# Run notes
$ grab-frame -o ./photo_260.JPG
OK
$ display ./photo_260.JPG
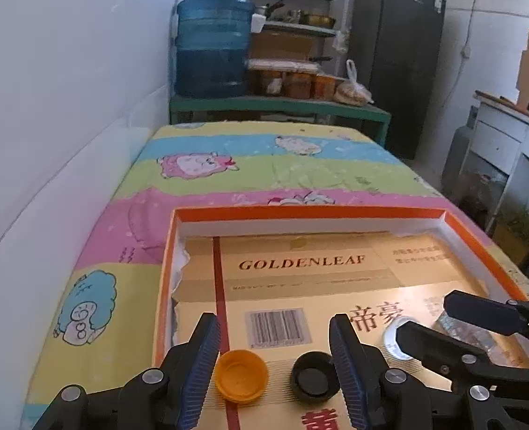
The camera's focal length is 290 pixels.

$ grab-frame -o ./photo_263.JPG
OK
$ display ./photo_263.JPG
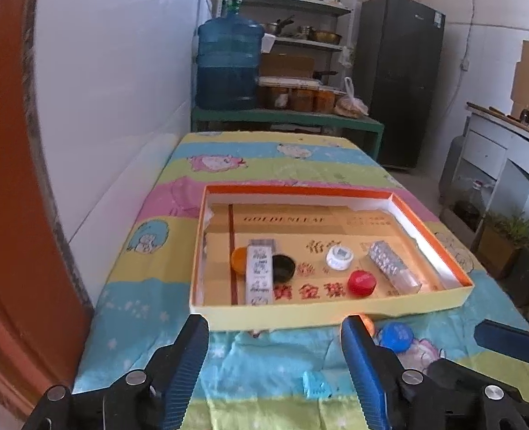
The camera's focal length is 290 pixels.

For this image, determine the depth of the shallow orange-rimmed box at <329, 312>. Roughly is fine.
0.23 m.
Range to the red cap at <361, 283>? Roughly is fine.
0.28 m.
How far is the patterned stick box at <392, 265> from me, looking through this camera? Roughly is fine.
0.30 m.
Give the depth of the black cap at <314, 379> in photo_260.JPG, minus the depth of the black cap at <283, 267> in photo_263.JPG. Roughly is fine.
-0.16 m.
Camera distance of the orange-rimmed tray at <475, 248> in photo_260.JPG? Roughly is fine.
0.25 m.
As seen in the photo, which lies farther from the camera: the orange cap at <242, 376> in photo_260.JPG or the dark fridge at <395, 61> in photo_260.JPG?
The dark fridge.
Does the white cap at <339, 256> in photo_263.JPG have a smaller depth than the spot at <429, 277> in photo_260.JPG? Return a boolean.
False
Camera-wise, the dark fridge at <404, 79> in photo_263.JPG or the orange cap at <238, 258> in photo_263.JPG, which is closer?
The orange cap.
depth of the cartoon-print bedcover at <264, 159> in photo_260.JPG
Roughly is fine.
0.46 m.
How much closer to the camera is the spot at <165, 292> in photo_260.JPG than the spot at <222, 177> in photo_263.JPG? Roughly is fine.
0.35 m.
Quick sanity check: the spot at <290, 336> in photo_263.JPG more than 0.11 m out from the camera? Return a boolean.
True
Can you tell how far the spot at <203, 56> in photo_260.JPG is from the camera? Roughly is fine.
0.87 m.
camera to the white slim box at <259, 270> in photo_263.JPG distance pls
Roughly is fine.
0.27 m.
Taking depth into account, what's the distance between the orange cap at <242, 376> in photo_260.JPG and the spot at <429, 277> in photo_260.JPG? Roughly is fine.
0.19 m.
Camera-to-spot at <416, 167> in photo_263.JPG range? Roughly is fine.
2.32 m.
